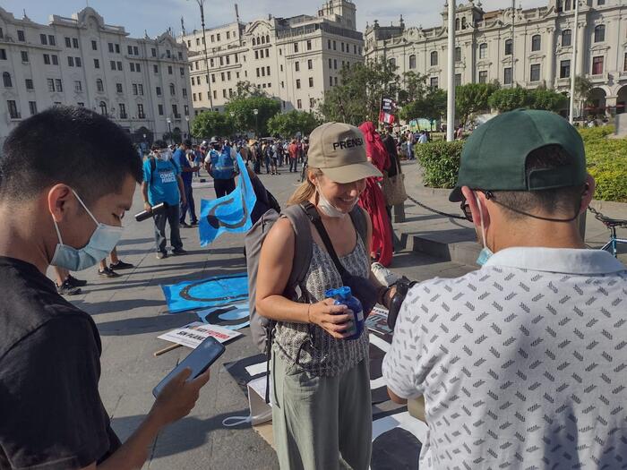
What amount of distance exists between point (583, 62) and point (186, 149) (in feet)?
196

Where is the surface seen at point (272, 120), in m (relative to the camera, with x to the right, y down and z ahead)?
(-5.84, -16.43, 66.56)

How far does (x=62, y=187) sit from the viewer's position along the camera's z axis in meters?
1.21

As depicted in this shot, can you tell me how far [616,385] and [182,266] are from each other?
7.26 m

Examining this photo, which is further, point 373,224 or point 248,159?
point 248,159

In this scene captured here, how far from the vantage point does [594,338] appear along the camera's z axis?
925 millimetres

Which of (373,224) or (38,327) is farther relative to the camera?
(373,224)

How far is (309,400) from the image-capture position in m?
1.93

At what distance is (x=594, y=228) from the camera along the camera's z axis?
7418 mm

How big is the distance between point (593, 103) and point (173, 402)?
225 feet

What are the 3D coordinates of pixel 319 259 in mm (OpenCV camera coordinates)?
(25, 102, 1968)

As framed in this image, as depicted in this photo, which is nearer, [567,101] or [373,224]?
[373,224]

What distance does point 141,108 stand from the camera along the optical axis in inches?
2923

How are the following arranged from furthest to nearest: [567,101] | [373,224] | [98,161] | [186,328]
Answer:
[567,101] → [373,224] → [186,328] → [98,161]

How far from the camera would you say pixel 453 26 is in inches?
465

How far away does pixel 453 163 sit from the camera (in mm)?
11953

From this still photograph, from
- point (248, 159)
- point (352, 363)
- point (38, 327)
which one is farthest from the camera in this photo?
point (248, 159)

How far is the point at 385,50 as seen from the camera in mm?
70750

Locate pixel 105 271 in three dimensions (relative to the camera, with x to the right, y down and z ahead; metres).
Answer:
(-3.20, 0.56, 7.14)

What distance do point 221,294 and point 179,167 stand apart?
10.9 feet

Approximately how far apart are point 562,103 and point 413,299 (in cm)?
5869

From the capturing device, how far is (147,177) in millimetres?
7926

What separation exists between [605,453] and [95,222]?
1.38 metres
